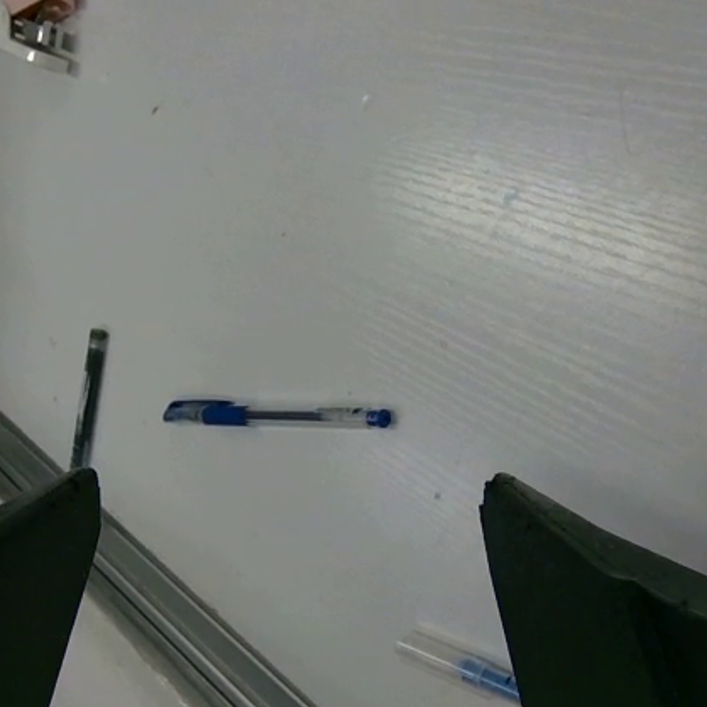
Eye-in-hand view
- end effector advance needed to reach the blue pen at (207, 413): 13.9 cm.
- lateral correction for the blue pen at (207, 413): Left by 5.2 cm.
